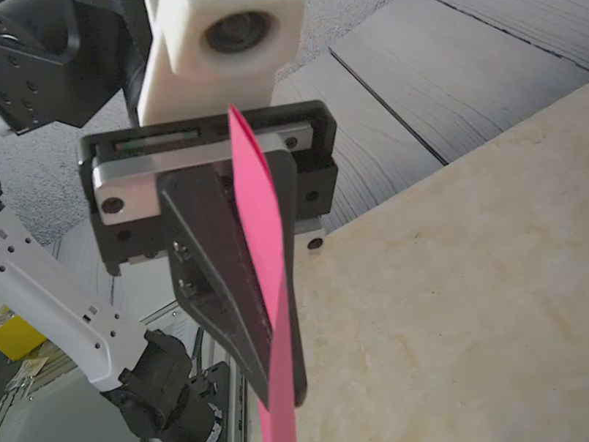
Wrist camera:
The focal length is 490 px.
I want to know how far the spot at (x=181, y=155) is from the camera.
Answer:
6.6 in, roughly.
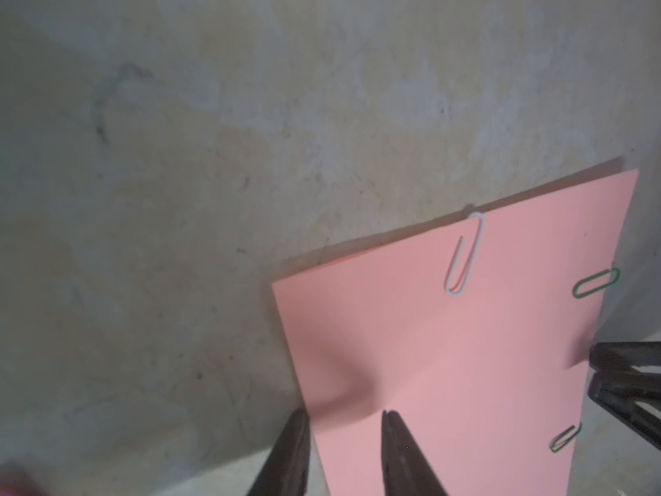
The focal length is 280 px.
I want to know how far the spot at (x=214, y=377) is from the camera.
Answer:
3.0 in, roughly.
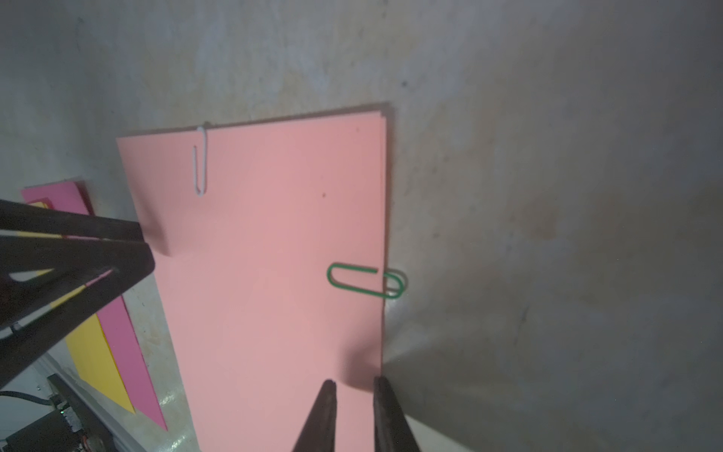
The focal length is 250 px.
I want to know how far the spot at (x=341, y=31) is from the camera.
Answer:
2.6 in, roughly.
